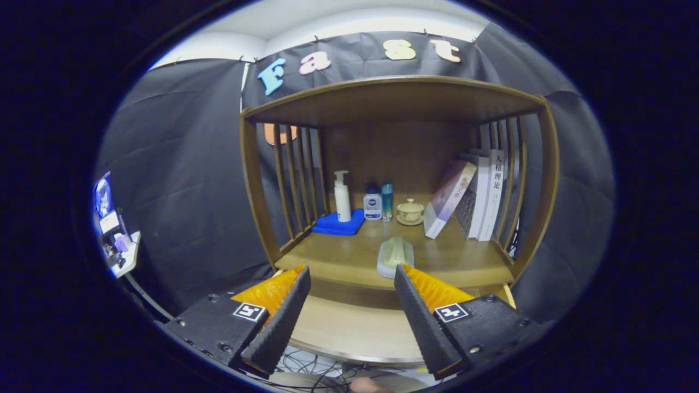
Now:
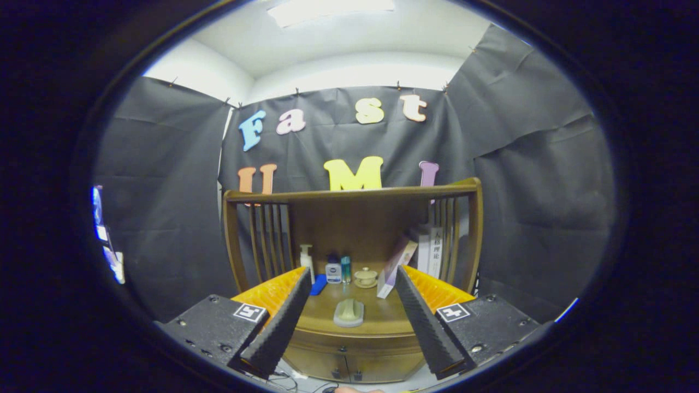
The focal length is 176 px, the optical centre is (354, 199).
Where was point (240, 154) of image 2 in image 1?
[262, 98]
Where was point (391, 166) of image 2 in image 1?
hidden
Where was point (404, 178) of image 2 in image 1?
hidden
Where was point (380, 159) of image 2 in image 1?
hidden
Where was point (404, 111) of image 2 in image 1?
[436, 51]
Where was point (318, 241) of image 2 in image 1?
[355, 168]
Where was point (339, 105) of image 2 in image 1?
[365, 45]
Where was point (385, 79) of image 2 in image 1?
[411, 28]
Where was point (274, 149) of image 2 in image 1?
[299, 87]
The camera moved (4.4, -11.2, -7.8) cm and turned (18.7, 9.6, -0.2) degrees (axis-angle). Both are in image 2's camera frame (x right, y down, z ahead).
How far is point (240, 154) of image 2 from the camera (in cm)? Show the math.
In image 1: (262, 98)
Lens distortion: too large to triangulate
Estimated depth ≈ 111.7 cm
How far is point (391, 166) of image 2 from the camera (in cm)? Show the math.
In image 1: hidden, so can't triangulate
Estimated depth ≈ 106.6 cm
